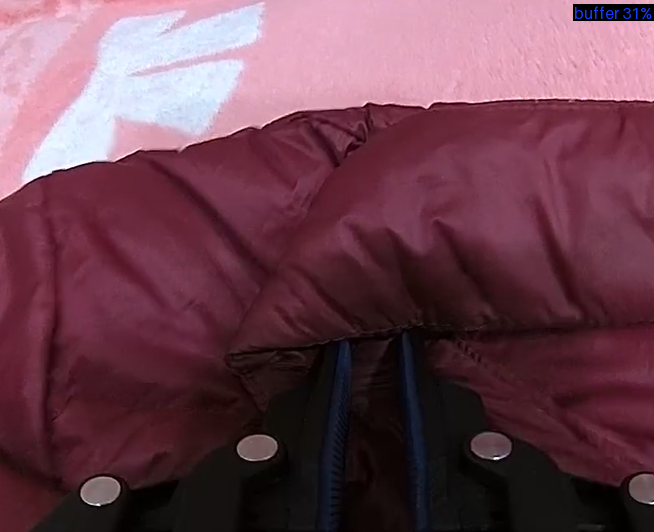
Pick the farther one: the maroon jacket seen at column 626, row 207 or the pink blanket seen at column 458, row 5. Between the maroon jacket seen at column 626, row 207 and the pink blanket seen at column 458, row 5, the object deeper in the scene is the pink blanket.
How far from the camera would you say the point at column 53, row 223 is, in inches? The range from the camera to the point at column 53, row 223 is 5.1 inches.
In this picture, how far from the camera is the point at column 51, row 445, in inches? The point at column 51, row 445 has a depth from the camera of 4.2 inches.
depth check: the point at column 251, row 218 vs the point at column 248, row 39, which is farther Measured from the camera, the farther of the point at column 251, row 218 and the point at column 248, row 39 is the point at column 248, row 39.
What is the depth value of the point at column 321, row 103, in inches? From where the picture was taken, the point at column 321, row 103 is about 6.1 inches away.
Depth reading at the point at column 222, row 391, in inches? The point at column 222, row 391 has a depth from the camera of 4.3 inches.
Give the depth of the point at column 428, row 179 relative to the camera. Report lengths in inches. The distance between the lens and the point at column 428, row 179 is 4.0 inches.
